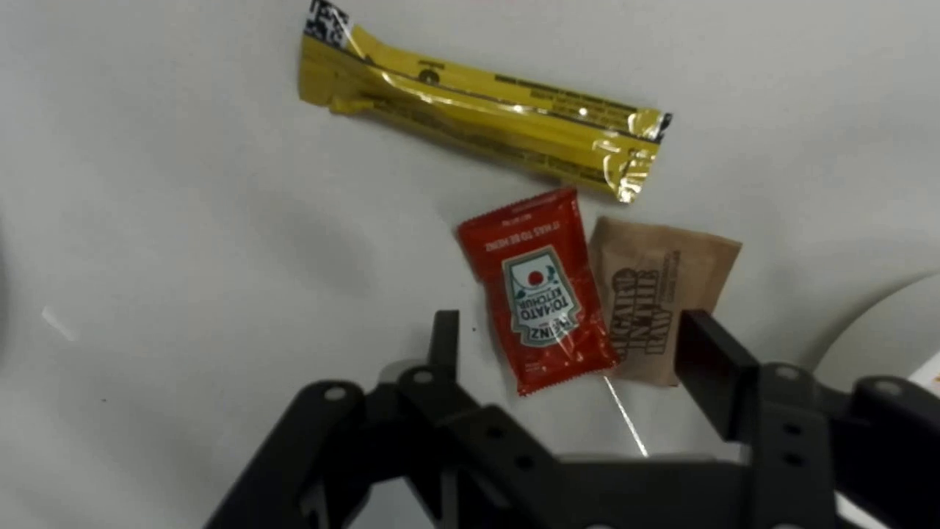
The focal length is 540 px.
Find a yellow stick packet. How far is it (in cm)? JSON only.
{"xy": [485, 110], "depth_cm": 14.9}
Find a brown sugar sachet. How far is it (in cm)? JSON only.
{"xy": [654, 294], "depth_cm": 18.8}
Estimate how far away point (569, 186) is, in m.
0.17
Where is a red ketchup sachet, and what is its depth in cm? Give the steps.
Position in the image: (540, 294)
Opposite edges: (488, 310), (591, 275)
Apparent span = √((591 - 488)² + (310 - 275)²) = 109 px
Physical span ≈ 3.6 cm
Distance = focal length × physical span / apparent span = 540 × 3.6 / 109 = 17.8 cm
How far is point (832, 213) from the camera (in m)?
0.18
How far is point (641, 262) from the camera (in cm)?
18.3
